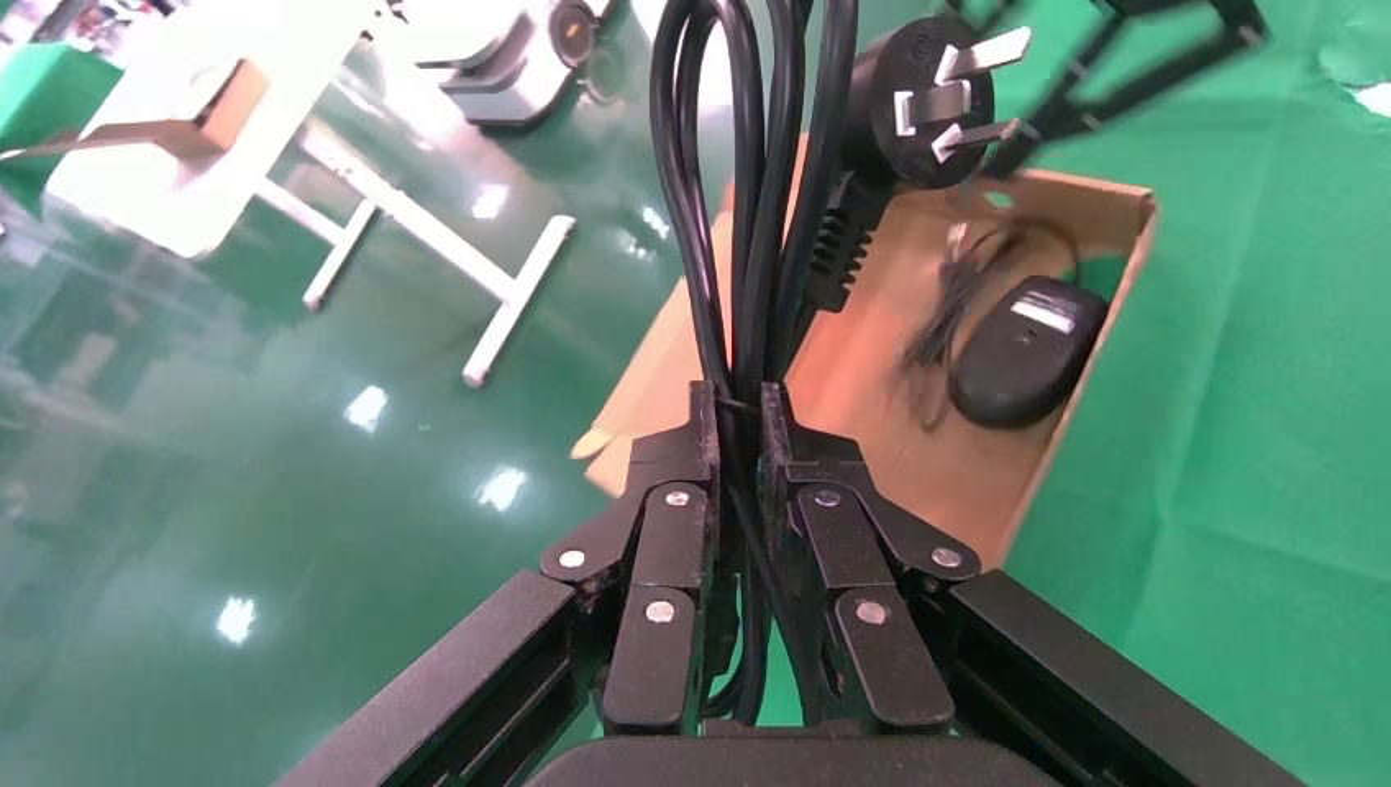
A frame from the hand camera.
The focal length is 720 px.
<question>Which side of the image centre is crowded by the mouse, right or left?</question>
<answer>right</answer>
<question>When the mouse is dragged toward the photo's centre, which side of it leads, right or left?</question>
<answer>left</answer>
